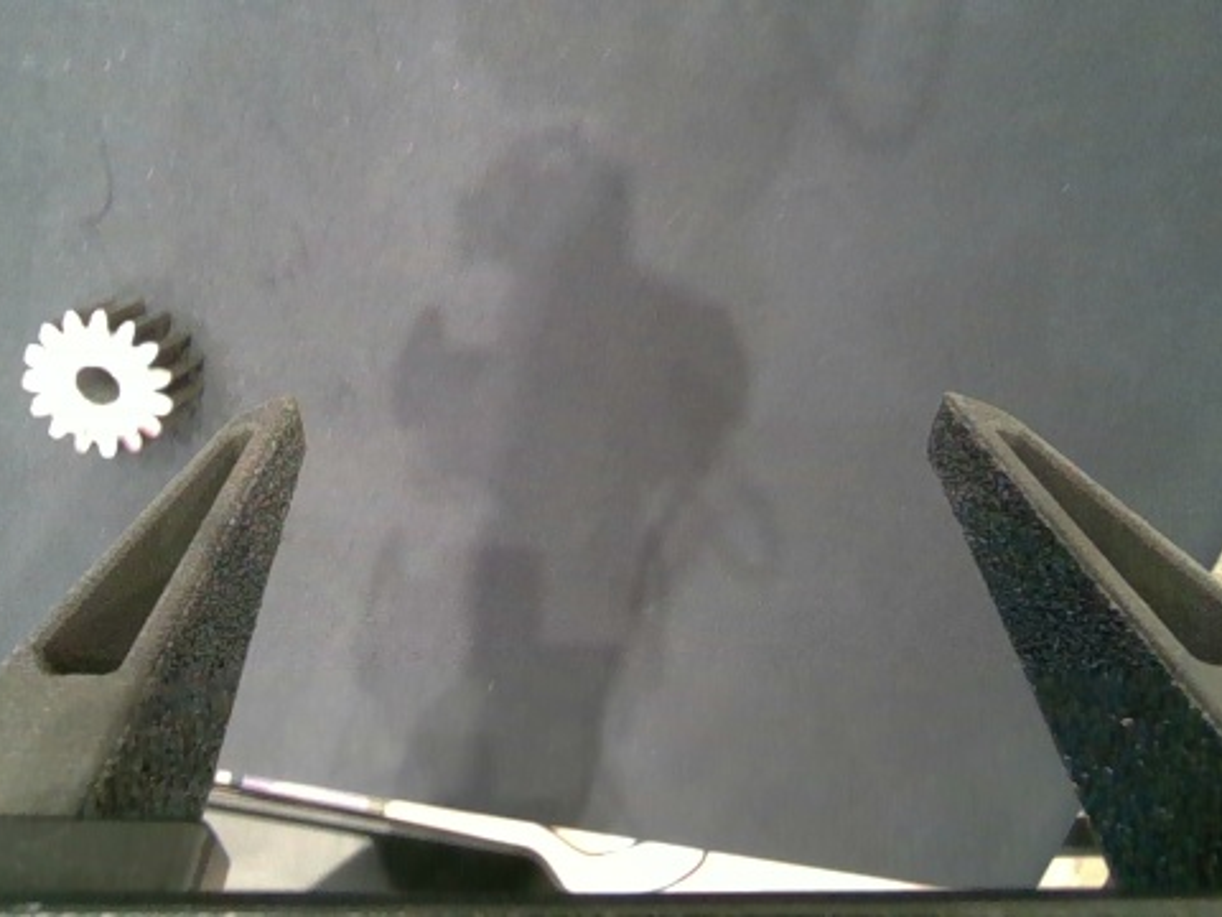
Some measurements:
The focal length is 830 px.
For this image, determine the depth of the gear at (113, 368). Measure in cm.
The gear at (113, 368) sits about 27.8 cm away.

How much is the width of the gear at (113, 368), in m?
Somewhere near 0.056 m.

